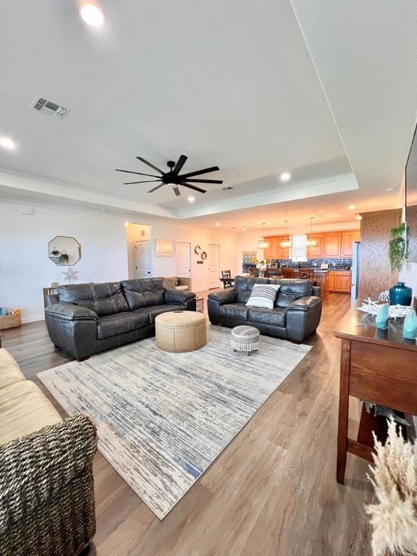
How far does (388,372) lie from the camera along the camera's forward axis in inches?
45.7

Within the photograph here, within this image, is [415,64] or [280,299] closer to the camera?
[415,64]

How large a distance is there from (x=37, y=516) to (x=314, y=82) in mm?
3278

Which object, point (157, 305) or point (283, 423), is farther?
point (157, 305)

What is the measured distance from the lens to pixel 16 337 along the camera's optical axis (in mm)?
4062

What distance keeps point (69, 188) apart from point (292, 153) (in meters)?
4.46

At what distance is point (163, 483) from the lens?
4.55 ft

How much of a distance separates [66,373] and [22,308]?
341cm

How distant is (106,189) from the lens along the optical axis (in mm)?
5191

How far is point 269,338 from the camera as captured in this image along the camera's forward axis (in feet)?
12.4

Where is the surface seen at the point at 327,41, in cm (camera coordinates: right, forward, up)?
(70, 135, 138)

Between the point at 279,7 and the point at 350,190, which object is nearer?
the point at 279,7

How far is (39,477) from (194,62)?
8.90ft

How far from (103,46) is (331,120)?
2385 millimetres

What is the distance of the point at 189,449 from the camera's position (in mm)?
1630

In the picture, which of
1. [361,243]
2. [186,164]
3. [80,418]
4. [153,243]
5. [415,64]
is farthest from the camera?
[153,243]

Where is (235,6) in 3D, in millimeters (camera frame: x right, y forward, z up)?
(173, 1473, 1723)

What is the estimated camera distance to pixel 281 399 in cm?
218

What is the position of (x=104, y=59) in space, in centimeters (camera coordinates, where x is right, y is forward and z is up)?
(-84, 186, 176)

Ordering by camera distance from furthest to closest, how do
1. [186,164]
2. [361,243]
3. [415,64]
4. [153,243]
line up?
[153,243]
[361,243]
[186,164]
[415,64]

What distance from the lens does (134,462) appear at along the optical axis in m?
1.53

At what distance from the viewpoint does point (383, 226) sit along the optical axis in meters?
4.62

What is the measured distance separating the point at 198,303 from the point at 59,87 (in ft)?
15.5
